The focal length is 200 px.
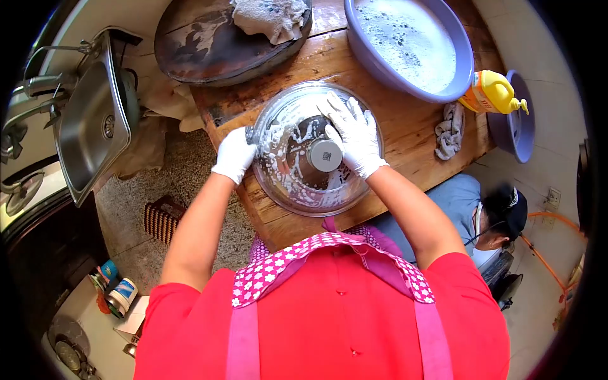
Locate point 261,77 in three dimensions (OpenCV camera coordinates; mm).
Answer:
(-82, -265, 408)

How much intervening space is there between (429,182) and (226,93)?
61.2cm

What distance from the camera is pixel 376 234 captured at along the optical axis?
1.986ft

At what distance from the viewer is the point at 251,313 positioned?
0.485 ft

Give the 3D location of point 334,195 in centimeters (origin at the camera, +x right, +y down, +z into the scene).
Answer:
(8.4, 1.4, 42.3)

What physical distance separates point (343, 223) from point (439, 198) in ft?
1.04

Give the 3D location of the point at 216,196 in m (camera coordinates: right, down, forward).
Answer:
(-0.134, 0.014, 0.310)

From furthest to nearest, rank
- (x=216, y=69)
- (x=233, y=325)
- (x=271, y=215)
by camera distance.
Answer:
(x=271, y=215)
(x=216, y=69)
(x=233, y=325)

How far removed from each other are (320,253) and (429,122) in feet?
1.59

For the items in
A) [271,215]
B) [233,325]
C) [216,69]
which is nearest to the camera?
[233,325]

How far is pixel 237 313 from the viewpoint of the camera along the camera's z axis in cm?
14.7

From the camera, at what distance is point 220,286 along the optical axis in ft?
0.60

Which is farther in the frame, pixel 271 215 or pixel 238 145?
pixel 271 215

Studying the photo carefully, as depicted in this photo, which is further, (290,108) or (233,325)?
(290,108)

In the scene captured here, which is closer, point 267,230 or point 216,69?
point 216,69

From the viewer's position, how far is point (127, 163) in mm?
683

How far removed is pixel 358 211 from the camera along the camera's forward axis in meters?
0.51

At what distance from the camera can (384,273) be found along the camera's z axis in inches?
6.73

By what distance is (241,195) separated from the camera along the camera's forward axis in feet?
1.61

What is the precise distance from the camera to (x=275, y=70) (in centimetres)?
40.1

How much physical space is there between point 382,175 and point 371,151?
2.12 inches

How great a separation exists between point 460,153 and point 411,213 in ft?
1.41

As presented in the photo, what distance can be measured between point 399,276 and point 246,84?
0.47 m
